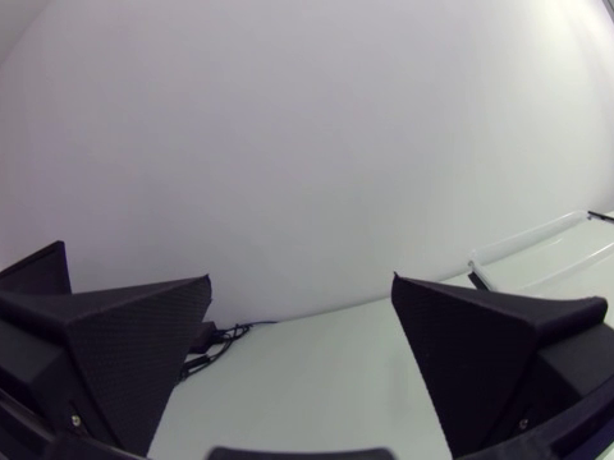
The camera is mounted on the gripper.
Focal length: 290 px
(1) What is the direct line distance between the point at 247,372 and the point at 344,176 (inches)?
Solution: 21.8 inches
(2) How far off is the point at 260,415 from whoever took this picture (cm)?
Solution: 45.9 centimetres
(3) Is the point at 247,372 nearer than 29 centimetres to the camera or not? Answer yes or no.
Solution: No
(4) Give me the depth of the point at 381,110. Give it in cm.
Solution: 69.8 centimetres
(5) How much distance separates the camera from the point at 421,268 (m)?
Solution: 0.782 metres
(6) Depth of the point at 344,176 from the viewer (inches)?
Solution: 29.6 inches
